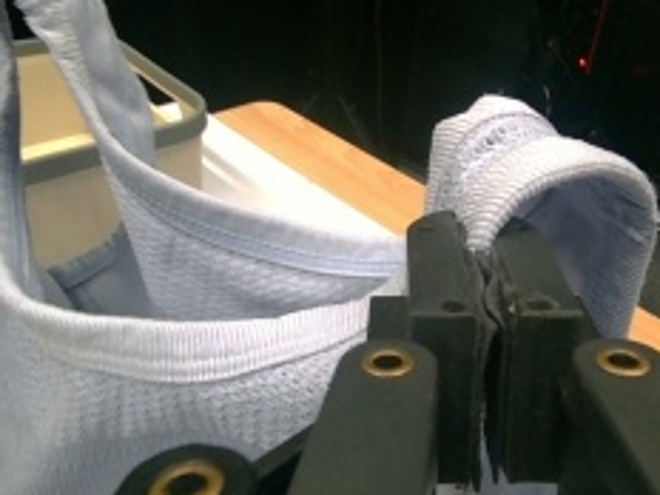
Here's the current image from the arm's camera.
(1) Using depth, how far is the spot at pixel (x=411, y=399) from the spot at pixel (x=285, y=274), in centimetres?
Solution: 10.4
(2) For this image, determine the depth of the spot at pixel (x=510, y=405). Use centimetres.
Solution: 7.7
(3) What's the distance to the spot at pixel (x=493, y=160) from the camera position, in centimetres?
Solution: 11.4
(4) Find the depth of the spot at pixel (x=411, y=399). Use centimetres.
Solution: 6.3
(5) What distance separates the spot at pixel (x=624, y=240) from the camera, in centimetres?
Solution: 10.9
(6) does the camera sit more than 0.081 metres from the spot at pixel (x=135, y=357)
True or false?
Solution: true
